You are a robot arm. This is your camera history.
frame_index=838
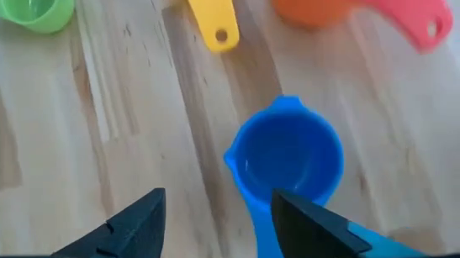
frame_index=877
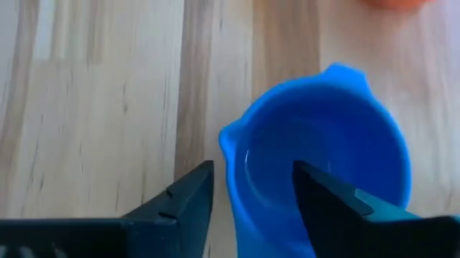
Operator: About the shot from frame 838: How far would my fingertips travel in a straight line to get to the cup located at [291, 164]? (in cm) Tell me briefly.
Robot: roughly 14.0 centimetres
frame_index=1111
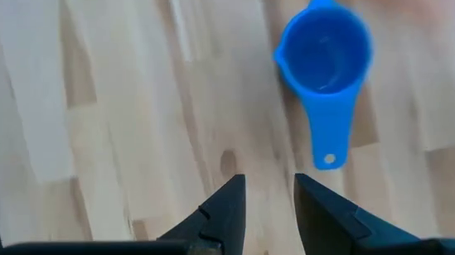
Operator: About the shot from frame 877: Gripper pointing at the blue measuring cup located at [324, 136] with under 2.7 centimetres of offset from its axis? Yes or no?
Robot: No
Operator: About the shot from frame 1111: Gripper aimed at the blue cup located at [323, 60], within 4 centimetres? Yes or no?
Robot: No
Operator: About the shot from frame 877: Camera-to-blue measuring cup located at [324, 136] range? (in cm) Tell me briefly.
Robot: 13.1 centimetres.
